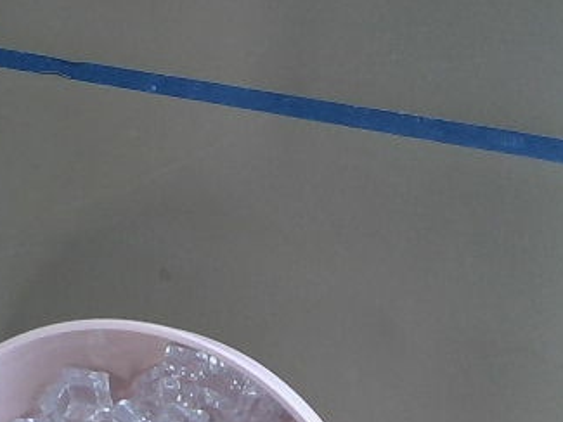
Question: How far into the scene is the spot at (409, 156), counting from the camera?
(A) 104 millimetres
(B) 363 millimetres
(C) 195 millimetres
(D) 56 millimetres
Answer: B

Question: How far into the scene is the spot at (35, 341), counting from the camera?
(A) 447 millimetres
(B) 299 millimetres
(C) 668 millimetres
Answer: B

Question: How far into the scene is the spot at (478, 246), counting from the camera?
(A) 358 millimetres
(B) 518 millimetres
Answer: A

